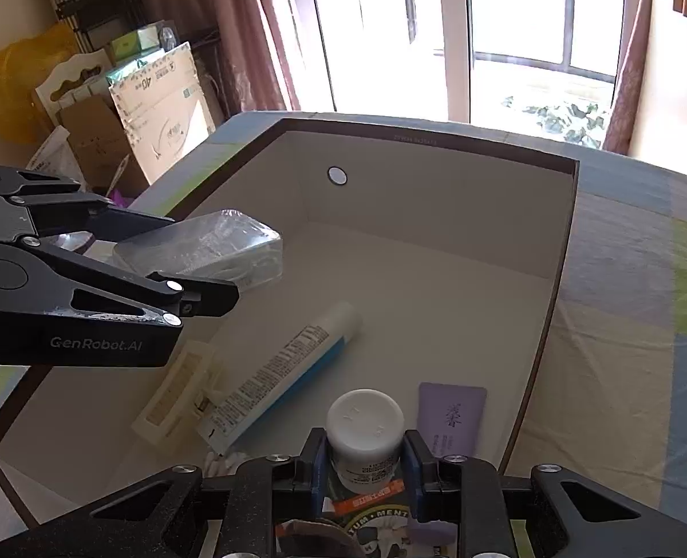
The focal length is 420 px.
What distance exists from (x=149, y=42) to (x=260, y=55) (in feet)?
1.333

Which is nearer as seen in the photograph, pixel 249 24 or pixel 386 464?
pixel 386 464

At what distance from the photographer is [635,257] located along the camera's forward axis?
1.090 feet

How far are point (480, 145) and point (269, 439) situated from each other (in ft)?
0.822

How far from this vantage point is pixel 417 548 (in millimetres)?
200

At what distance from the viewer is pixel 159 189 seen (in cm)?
55.4

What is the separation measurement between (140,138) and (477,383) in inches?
44.84

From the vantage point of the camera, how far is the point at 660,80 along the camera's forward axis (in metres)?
0.733

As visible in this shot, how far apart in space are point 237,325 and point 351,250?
12.1cm

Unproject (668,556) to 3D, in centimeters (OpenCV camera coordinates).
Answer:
(5.2, 4.2, 4.2)

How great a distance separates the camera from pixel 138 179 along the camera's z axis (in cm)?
110.8

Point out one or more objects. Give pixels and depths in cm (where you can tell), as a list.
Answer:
- big white box (550, 262)
- table (682, 343): 26.1 cm
- small white bottle (365, 428): 12.3 cm
- printed pouch (372, 520): 21.8 cm
- cream packet (175, 400): 27.4 cm
- flat purple tube (450, 417): 24.6 cm

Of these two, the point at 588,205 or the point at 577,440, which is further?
the point at 588,205

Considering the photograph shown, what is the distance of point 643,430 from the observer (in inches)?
8.77

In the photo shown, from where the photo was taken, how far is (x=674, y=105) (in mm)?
642

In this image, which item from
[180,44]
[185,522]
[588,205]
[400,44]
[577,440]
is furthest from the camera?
[400,44]

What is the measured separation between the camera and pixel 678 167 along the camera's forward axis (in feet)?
2.015

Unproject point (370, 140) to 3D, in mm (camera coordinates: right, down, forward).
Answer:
(20, -110, 326)
